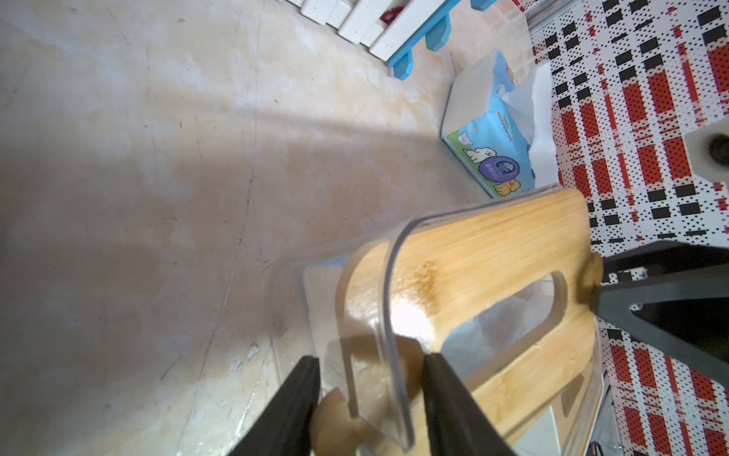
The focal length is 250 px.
Operator: What is the Euclidean distance between pixel (612, 406) and the bamboo lid seen at (492, 244)? Tell me briefly.
Robot: About 696 millimetres.
Operator: What is the Euclidean distance between pixel (90, 246) and pixel (188, 260)? Tell me briefly.
Robot: About 35 millimetres.
Operator: What is the Euclidean distance between pixel (419, 338) and pixel (414, 398)? Tell me briefly.
Robot: About 18 millimetres.
Operator: What is the Euclidean distance between pixel (615, 438) and pixel (121, 49)? Tell me briefly.
Robot: About 863 millimetres.
Operator: Tell me whether pixel (414, 398) is closer to the camera than the bamboo lid seen at (492, 244). True or false?
Robot: true
Operator: Of pixel (615, 438) and pixel (188, 260), is the latter farther from the camera? True or false?
Robot: false
Operator: Compute the depth of pixel (419, 338) in camera coordinates. Tell me briefly.
Robot: 91 millimetres or so.
Operator: camera to pixel (90, 246) distance pls
Tell me briefly.
Robot: Estimated at 106 millimetres.
